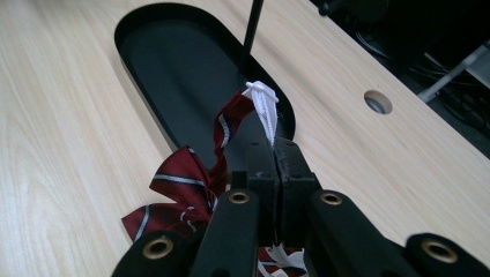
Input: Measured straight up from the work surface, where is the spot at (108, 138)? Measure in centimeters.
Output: ~0.0 centimetres
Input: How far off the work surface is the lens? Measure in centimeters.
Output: ~26.3 centimetres
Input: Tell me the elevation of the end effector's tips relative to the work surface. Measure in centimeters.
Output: ~16.8 centimetres
